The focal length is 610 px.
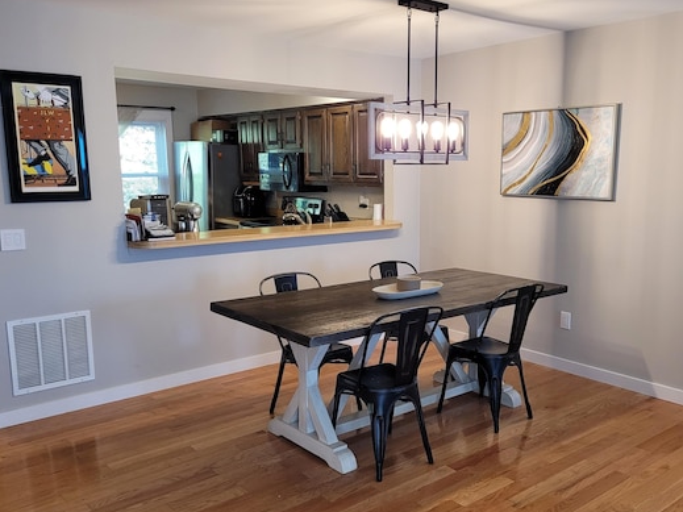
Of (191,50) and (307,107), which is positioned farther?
(307,107)

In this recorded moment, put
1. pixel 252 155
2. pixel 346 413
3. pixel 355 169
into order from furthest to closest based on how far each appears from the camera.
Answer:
1. pixel 252 155
2. pixel 355 169
3. pixel 346 413

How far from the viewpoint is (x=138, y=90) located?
740cm

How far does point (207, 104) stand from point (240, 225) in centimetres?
190

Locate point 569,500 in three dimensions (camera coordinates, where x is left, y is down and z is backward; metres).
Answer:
(-1.04, 1.12, -2.71)

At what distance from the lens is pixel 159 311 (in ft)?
13.7

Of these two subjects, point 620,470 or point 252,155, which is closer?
point 620,470

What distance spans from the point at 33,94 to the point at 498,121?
322 centimetres

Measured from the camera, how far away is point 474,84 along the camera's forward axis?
4908 mm

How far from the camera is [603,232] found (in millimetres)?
4126

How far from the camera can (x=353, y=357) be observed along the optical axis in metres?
3.71

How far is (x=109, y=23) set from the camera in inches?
148

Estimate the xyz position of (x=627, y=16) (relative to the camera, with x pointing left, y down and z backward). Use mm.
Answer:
(-1787, -1498, -3744)

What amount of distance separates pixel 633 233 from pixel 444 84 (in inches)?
82.2

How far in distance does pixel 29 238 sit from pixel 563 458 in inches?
127

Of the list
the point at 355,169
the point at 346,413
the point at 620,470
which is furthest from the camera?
the point at 355,169

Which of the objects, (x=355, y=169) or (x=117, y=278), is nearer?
(x=117, y=278)

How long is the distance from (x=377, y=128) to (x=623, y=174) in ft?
6.06

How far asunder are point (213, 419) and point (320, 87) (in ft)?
8.49

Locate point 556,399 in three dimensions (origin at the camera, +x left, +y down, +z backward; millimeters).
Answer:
(-1413, 945, -3912)

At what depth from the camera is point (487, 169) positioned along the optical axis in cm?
486

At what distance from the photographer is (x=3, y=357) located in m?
3.59

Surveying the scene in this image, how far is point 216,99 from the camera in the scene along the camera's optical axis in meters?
7.66
